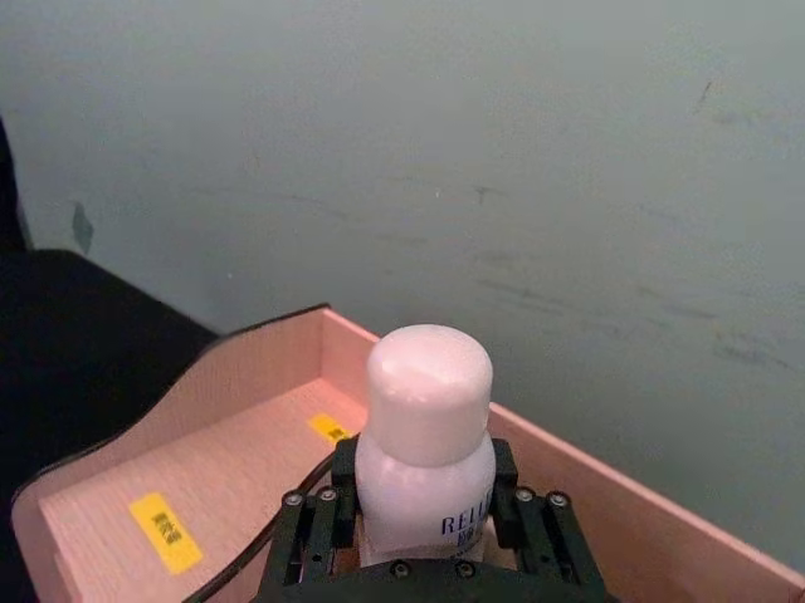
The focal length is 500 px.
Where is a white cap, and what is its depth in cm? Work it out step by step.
Pixel: (429, 369)
Endpoints: (422, 465), (433, 326)
Size in pixels = sqrt((433 - 422)^2 + (465 - 326)^2) = 139 px
Real size ≈ 3.7 cm
Distance from the camera = focal length * real size / size in pixels = 500 * 3.7 / 139 = 13.3 cm
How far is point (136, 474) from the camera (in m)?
0.256
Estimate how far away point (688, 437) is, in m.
0.285
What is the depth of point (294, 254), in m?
0.443
